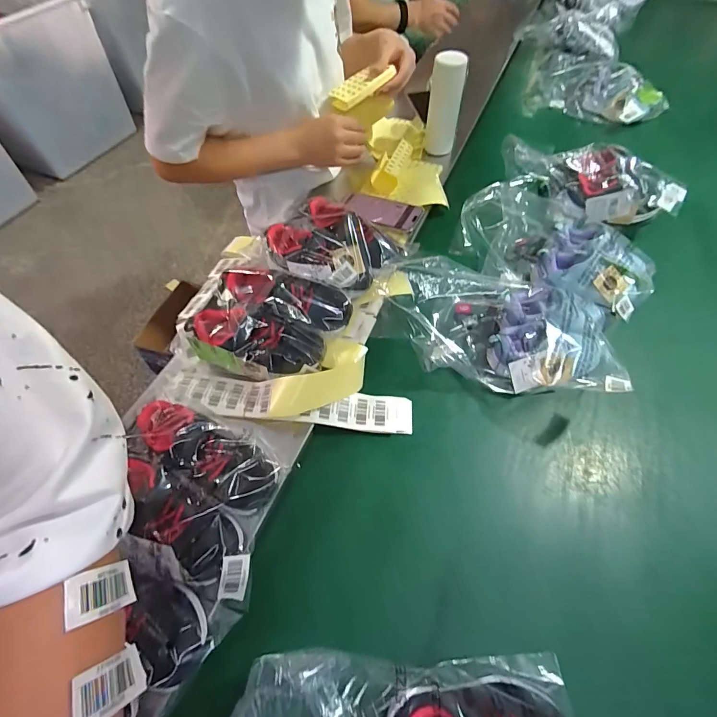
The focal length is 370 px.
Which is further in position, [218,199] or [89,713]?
[218,199]

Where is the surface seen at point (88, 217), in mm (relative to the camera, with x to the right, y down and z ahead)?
(-1272, -666, 1752)

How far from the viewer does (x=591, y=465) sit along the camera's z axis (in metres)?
0.476

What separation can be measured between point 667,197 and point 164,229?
5.955 feet

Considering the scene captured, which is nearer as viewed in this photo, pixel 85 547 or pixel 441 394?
pixel 85 547

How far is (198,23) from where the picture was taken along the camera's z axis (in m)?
0.476

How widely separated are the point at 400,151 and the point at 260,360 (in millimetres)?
508

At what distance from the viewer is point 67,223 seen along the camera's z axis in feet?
5.687

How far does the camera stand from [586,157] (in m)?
0.663

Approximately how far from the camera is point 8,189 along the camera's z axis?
1573 mm

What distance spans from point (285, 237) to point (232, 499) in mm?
371

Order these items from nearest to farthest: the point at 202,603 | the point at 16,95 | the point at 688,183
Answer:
the point at 202,603 < the point at 688,183 < the point at 16,95

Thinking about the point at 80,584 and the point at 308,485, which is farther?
the point at 308,485

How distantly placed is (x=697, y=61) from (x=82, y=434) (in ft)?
6.752

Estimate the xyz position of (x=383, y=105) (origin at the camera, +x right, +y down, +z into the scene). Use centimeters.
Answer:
(4.9, -49.0, 72.1)

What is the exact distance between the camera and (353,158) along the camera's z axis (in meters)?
0.665

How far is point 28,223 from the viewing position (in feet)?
5.511

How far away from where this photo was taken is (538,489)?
1.519ft

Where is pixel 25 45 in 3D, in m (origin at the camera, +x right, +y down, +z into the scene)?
(-1.471, -1.380, 1.641)

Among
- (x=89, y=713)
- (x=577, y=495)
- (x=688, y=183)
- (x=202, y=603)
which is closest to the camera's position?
(x=89, y=713)

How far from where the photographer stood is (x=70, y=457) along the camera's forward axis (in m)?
0.201

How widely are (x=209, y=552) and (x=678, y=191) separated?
0.881 metres

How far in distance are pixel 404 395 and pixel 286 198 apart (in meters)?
0.463
